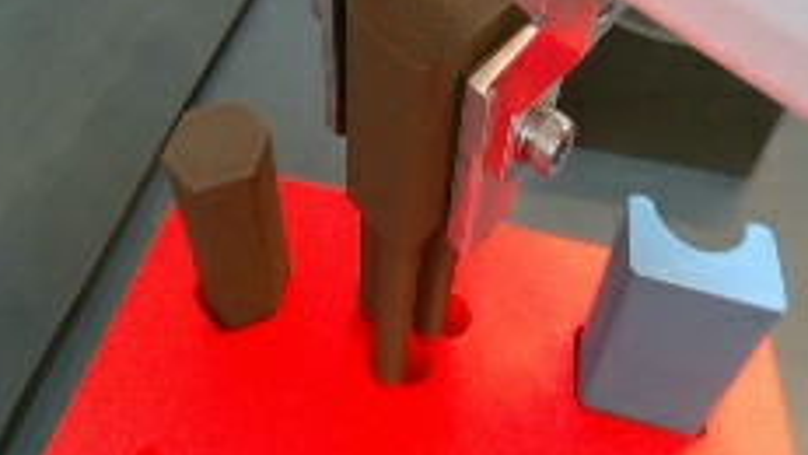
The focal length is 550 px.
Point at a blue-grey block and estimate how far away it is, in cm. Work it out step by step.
Position in the image: (669, 327)
Edges: (656, 426), (701, 253)
Apparent size = √((701 - 656)² + (426 - 253)²) = 179 px
True size ≈ 5.0 cm
Distance = focal length × true size / apparent size = 550 × 5.0 / 179 = 15.4 cm
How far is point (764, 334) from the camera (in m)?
0.141
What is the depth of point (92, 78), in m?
0.286
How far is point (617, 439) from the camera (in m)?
0.173
